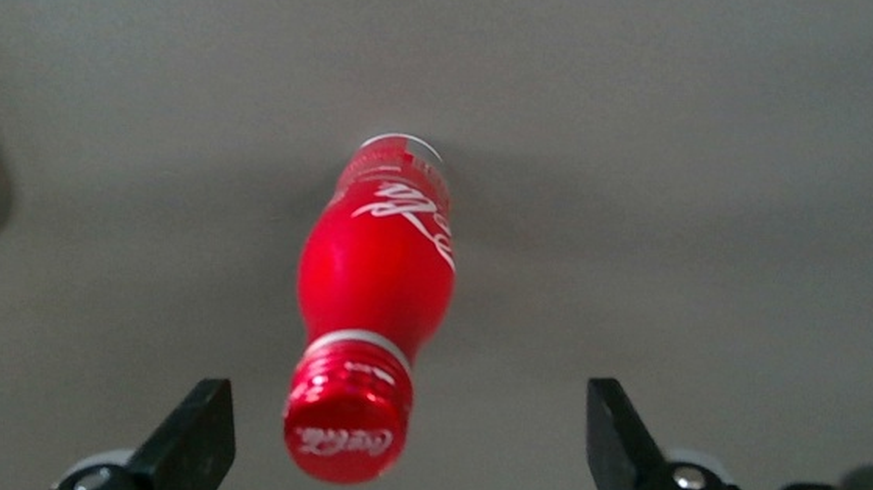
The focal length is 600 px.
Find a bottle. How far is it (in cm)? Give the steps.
Location: (377, 264)
Edges: (297, 290), (438, 326)
Span in the image = √((438 - 297)² + (326 - 290)²) = 146 px
Physical span ≈ 4.0 cm
Distance from the camera = focal length · physical span / span in the image = 600 · 4.0 / 146 = 16.4 cm
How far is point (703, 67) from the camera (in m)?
0.290
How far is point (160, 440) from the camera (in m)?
0.112
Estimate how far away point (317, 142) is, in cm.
29.4
